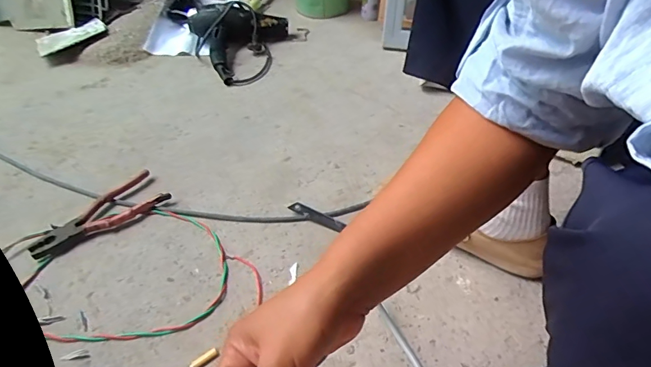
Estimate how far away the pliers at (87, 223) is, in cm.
63.2
